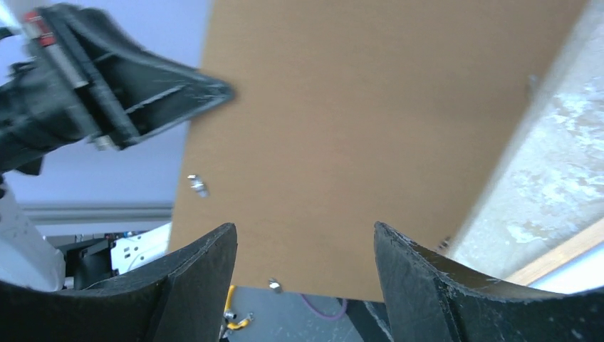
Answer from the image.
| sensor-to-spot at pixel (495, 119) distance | 310 mm |
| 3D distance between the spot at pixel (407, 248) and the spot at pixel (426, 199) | 243 mm |
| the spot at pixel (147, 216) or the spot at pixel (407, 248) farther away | the spot at pixel (147, 216) |
